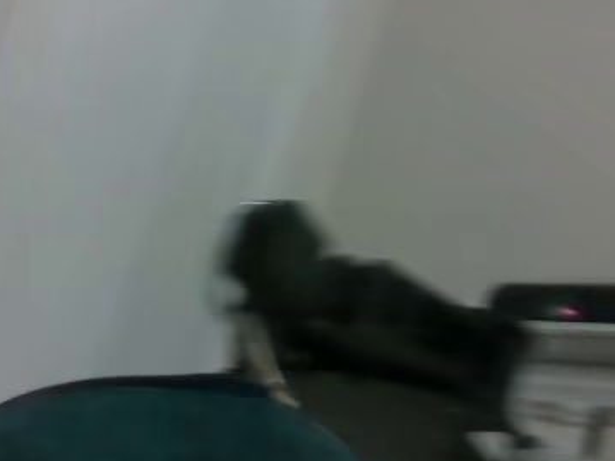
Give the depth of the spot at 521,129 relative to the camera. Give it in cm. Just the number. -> 166.4
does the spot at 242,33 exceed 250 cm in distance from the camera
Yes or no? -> no
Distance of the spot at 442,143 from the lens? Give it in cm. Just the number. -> 165.9
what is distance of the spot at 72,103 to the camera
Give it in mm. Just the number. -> 761
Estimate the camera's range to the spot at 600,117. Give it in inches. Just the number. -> 65.6
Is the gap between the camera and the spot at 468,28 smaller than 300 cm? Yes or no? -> yes
